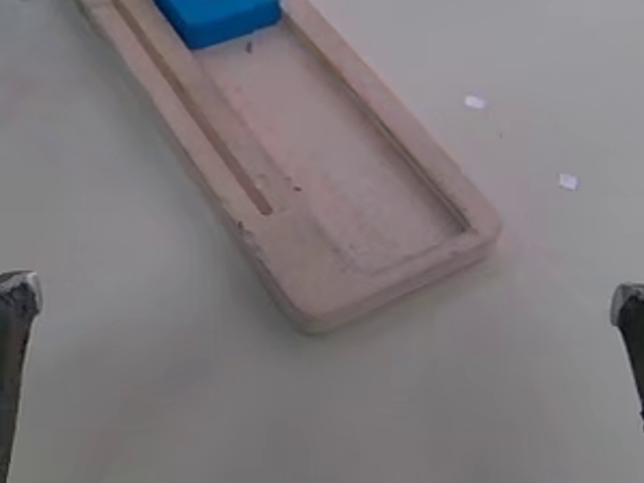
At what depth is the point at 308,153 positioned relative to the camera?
0.232 metres

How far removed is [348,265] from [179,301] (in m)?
0.042

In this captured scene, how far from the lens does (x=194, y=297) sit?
0.657ft

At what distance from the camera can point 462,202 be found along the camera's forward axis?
22.3cm

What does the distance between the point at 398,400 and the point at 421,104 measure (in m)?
0.096

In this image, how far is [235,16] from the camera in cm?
25.5

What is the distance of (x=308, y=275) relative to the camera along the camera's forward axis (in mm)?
206

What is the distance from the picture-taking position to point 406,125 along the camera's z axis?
239 mm

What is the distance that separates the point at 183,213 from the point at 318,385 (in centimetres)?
6.0

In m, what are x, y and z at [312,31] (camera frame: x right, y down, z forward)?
(-0.003, -0.063, 0.259)

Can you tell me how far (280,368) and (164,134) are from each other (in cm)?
8.1

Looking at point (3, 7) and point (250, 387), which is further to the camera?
point (3, 7)

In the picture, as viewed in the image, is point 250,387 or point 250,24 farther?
point 250,24

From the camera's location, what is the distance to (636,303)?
0.099 metres

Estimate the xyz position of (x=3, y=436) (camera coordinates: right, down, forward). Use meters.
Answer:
(-0.034, 0.021, 0.086)

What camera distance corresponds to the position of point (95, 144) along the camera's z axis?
9.11 inches

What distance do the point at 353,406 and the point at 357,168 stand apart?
72 mm

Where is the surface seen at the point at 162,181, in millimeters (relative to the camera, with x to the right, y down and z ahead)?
(-43, -16, 224)

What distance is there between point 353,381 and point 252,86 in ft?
0.328

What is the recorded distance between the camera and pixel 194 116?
23.8 centimetres
